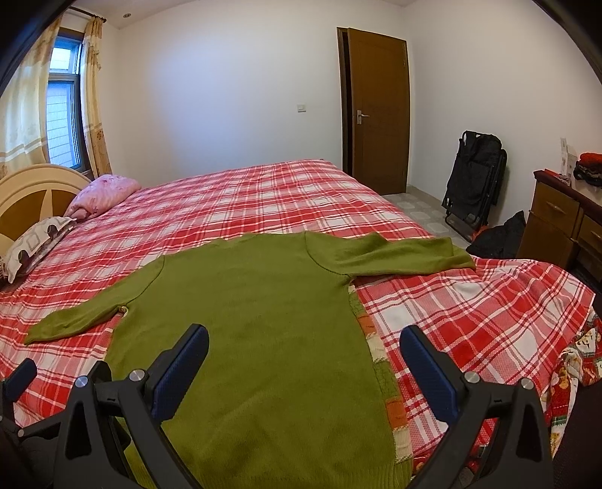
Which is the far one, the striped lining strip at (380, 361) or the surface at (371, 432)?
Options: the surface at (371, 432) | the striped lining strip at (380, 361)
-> the striped lining strip at (380, 361)
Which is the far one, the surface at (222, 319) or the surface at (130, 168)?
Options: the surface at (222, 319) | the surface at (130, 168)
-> the surface at (130, 168)
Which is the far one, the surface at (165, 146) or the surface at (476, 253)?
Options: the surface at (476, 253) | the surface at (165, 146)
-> the surface at (165, 146)
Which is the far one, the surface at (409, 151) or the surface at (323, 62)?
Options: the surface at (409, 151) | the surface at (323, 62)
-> the surface at (409, 151)
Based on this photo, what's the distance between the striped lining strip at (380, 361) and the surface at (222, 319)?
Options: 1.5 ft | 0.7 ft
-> 0.7 ft
